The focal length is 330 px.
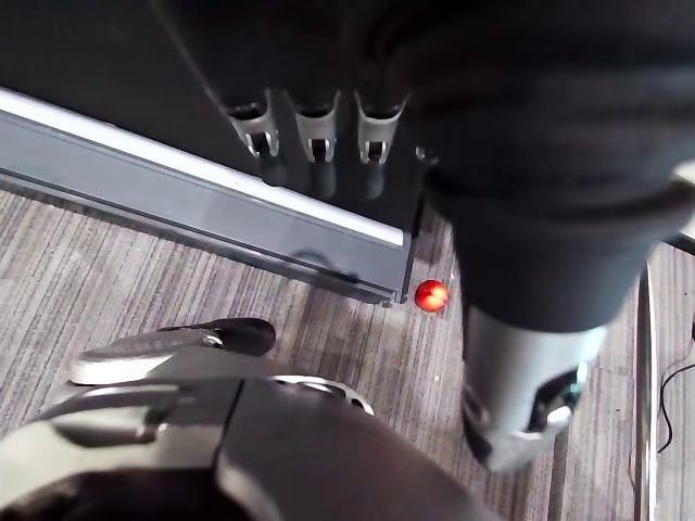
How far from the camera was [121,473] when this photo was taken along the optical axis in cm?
10.5

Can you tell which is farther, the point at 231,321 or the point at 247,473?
the point at 231,321

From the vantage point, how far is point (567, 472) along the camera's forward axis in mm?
626

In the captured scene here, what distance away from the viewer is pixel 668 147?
0.168 feet

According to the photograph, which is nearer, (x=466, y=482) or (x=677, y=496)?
(x=466, y=482)

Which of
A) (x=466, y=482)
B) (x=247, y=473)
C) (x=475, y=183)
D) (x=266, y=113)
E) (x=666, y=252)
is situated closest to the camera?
(x=475, y=183)

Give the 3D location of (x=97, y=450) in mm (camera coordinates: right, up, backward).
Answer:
(-88, -61, -111)

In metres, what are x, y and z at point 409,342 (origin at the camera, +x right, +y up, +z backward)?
(0.099, -0.134, -0.612)

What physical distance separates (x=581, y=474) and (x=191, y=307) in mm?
784

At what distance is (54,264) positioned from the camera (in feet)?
1.649

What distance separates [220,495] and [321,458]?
0.103 feet

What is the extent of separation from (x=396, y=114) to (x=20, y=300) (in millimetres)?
633

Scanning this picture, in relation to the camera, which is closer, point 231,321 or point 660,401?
point 231,321

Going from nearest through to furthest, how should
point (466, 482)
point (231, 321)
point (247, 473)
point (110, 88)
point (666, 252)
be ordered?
1. point (247, 473)
2. point (110, 88)
3. point (231, 321)
4. point (466, 482)
5. point (666, 252)

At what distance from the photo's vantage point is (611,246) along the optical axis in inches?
2.39

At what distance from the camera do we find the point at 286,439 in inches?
4.55

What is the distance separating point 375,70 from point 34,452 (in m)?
0.159

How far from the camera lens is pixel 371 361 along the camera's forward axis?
589 millimetres

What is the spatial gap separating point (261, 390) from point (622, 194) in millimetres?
137

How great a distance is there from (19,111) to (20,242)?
0.689 ft

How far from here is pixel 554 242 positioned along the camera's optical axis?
0.063m

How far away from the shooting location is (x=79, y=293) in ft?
1.650

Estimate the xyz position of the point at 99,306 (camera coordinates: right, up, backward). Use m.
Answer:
(-0.396, -0.056, -0.506)
